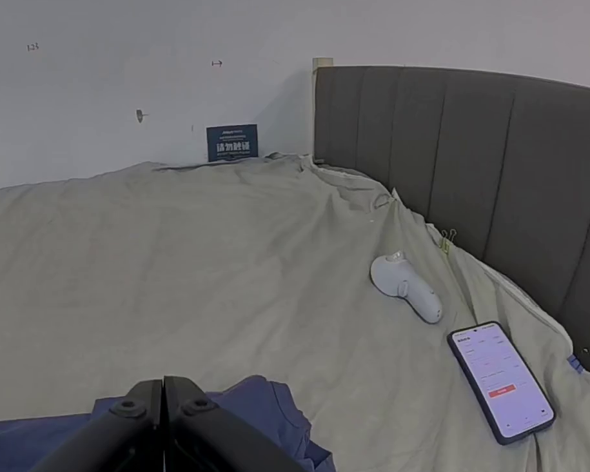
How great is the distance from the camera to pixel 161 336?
1.333 feet

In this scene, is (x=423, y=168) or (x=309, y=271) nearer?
(x=309, y=271)

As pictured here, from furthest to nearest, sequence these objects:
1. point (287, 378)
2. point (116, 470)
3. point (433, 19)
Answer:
point (433, 19), point (287, 378), point (116, 470)

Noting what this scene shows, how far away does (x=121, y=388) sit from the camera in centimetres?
32.8

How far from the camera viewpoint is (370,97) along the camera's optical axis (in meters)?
0.830

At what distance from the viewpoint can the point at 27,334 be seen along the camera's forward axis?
1.187 ft

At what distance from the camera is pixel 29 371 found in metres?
0.316

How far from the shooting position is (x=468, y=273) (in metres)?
0.520

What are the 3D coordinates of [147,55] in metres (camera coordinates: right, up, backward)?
(-0.437, 0.586, -1.010)

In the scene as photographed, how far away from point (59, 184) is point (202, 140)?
0.501 m

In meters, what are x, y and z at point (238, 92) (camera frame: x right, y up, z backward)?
(-0.168, 0.480, -1.163)

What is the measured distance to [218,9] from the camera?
103.2 cm

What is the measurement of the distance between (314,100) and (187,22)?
48.2 cm

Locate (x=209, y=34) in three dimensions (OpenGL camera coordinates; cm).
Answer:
(-24.0, 65.5, -105.4)

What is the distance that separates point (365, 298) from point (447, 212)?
0.244 meters

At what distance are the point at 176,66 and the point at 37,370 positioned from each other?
1028 mm

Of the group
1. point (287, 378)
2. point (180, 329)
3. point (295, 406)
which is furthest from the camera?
point (180, 329)

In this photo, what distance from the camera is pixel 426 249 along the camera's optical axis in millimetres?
589

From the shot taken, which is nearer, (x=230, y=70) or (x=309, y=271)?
(x=309, y=271)

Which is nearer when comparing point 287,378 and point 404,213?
point 287,378

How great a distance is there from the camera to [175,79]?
1073mm

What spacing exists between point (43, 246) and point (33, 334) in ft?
0.878

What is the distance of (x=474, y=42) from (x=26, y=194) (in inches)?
72.15
